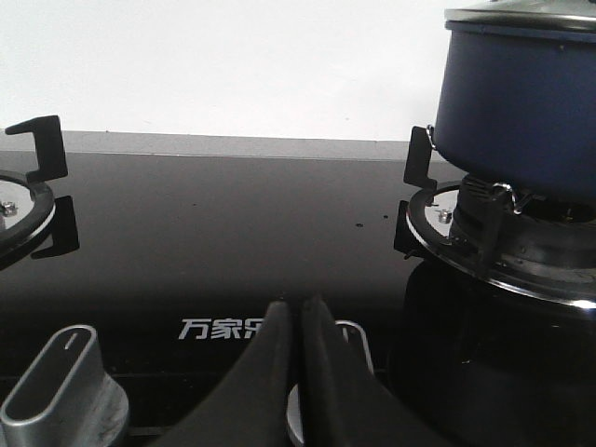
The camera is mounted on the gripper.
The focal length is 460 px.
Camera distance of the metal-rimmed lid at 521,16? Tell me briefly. The camera sees the metal-rimmed lid at 521,16 at a depth of 22.6 cm.
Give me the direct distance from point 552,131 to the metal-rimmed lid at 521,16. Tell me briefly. Going straight from point 552,131 to the metal-rimmed lid at 521,16 covers 5.9 cm.
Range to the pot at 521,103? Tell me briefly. Measured from the camera, the pot at 521,103 is 23.9 cm away.
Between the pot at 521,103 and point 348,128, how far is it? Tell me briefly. distance from point 348,128 to the pot at 521,103 is roughly 32.6 cm
